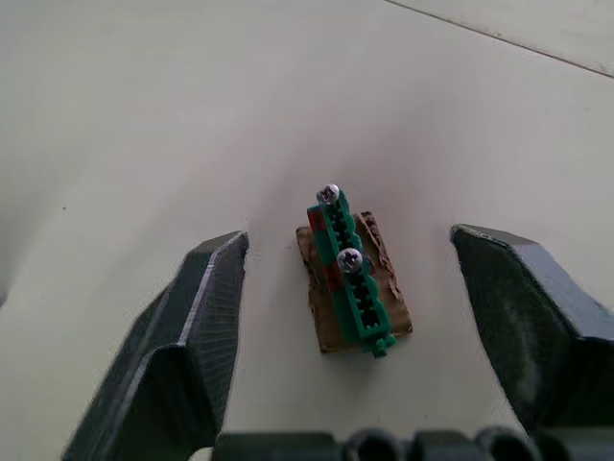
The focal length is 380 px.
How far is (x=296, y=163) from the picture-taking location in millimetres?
130

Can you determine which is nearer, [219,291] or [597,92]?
[219,291]

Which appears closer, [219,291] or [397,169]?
[219,291]

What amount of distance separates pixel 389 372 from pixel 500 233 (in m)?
0.044

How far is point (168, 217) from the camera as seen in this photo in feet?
0.414

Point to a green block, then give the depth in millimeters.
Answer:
(346, 271), 93 millimeters

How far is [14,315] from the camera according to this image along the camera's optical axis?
0.118 m

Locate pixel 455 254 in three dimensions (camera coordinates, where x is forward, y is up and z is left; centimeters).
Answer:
(10.7, -0.8, -4.2)

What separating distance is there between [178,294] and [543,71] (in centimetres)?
14.9

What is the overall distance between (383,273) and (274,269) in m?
0.032

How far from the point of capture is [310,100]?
0.142 meters

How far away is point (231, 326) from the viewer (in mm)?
89

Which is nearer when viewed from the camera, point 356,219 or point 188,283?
point 188,283

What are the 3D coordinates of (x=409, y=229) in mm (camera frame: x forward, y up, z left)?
(113, 0, -31)

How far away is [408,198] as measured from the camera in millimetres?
118

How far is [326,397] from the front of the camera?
9.7cm

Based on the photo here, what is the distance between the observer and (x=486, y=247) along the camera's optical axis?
86mm

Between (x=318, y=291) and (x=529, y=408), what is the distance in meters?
0.056
